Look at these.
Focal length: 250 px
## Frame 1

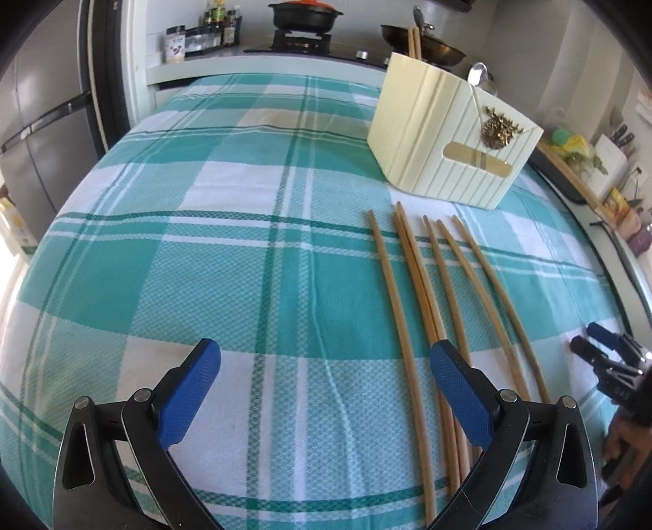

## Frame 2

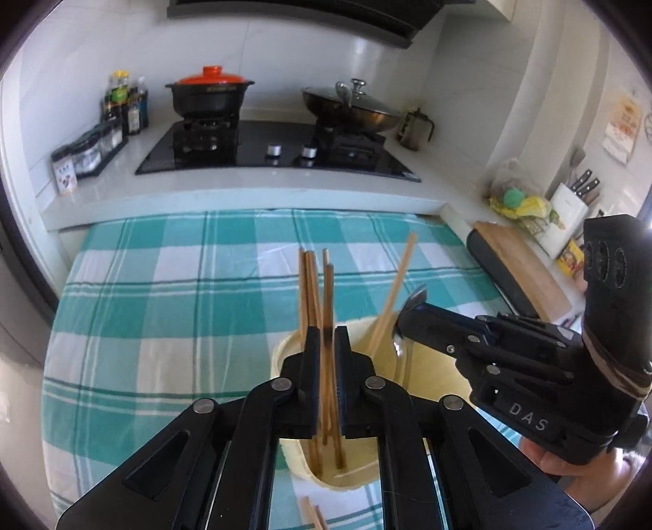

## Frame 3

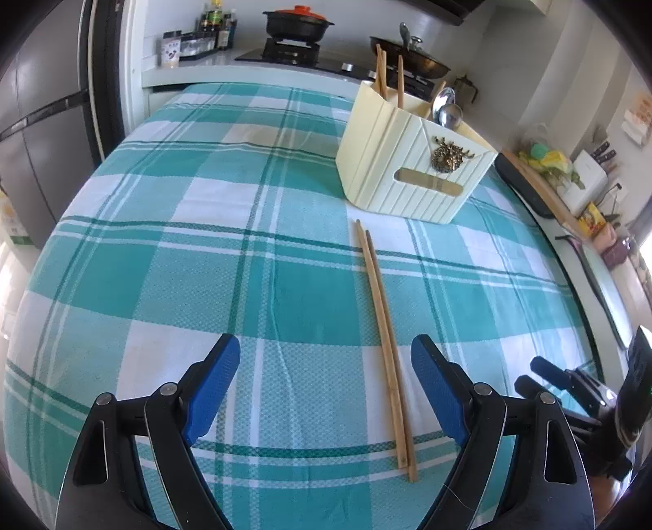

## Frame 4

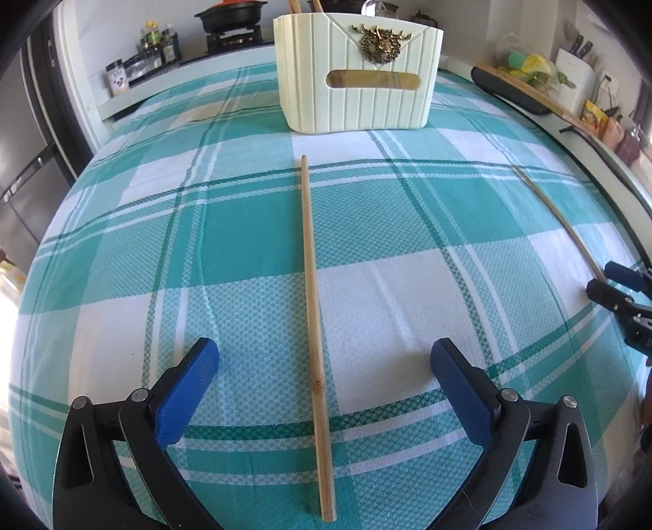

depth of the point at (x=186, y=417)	3 in.
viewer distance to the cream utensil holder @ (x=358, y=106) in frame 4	8 in.
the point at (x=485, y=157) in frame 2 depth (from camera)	26 in.
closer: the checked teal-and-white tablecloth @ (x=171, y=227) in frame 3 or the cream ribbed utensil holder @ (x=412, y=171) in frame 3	The checked teal-and-white tablecloth.
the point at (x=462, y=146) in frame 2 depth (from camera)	30 in.
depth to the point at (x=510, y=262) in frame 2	18 in.
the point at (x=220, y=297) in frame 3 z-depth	7 in.
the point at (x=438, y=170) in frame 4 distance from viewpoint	8 in.
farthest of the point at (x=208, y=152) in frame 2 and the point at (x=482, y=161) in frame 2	The point at (x=482, y=161) in frame 2.
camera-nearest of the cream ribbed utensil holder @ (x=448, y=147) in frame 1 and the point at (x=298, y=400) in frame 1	The point at (x=298, y=400) in frame 1.
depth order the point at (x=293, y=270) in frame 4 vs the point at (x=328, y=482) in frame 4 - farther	The point at (x=293, y=270) in frame 4.
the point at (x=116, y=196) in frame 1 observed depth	7 in.
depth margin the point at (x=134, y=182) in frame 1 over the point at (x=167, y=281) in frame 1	2 in.
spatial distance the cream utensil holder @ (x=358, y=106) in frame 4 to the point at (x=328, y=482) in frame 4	11 in.
